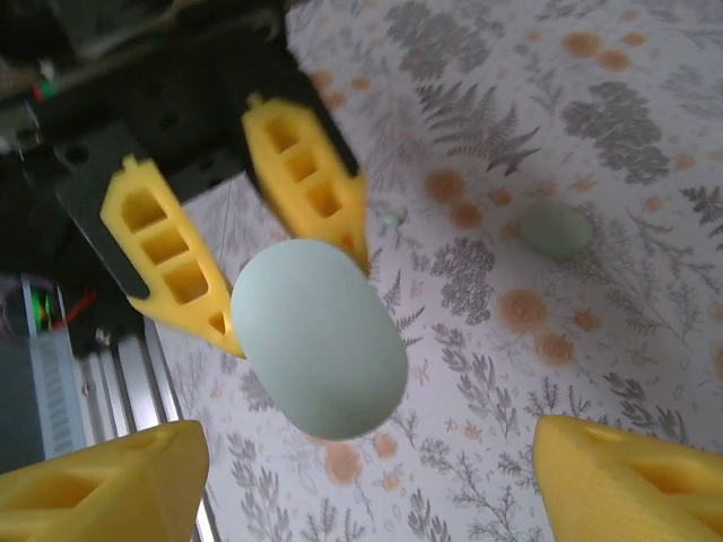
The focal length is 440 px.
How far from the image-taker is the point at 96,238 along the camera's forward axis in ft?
0.39

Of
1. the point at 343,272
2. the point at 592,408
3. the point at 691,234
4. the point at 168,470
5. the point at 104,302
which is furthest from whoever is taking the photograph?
the point at 104,302

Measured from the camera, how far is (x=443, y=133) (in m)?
0.47

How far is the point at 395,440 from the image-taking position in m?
0.36

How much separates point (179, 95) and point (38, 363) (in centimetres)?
43.1

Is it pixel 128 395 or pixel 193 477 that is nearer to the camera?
pixel 193 477

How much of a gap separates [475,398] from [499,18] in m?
0.45

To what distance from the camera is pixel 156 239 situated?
12.5 cm

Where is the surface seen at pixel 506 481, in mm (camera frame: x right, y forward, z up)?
(109, 335, -161)

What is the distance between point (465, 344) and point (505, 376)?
4.1 centimetres

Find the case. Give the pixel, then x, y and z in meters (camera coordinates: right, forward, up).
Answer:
(319,339), at (-0.012, 0.117, -0.018)

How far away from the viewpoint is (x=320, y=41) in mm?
563

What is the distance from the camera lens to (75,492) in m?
0.07

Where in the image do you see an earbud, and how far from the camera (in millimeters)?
(556, 226), 399 millimeters

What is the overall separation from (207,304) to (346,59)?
0.50 meters

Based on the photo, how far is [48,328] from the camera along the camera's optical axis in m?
0.45

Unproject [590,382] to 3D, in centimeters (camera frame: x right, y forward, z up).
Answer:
(18.2, 35.3, -9.0)

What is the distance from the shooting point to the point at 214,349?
418 mm

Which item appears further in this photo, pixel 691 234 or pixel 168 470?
pixel 691 234
